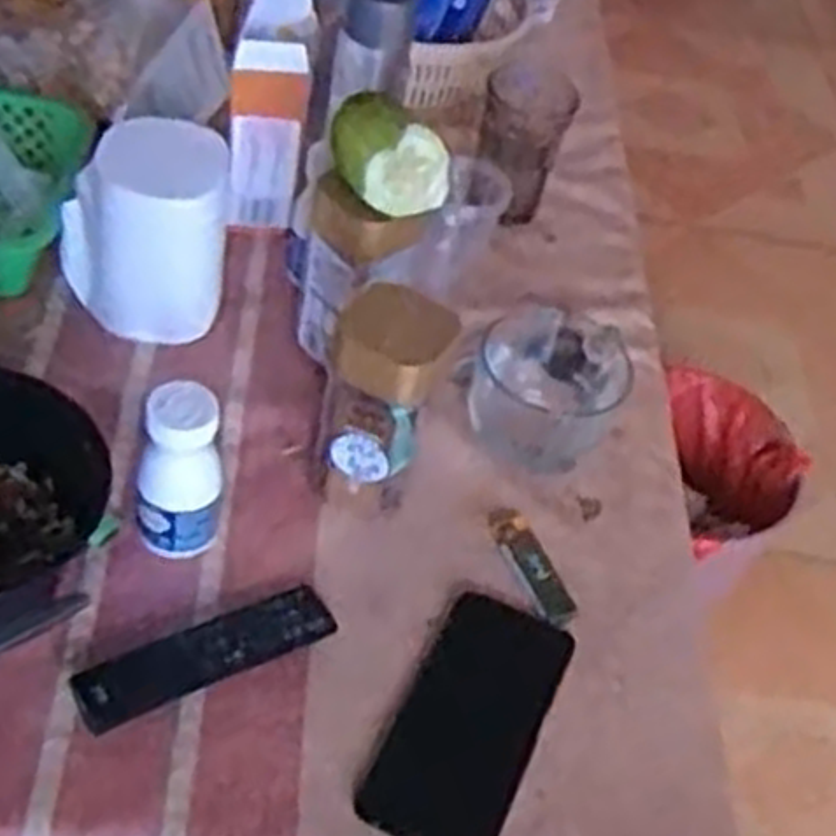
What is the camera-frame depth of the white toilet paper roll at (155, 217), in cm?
84.9
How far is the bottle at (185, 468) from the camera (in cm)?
72.7
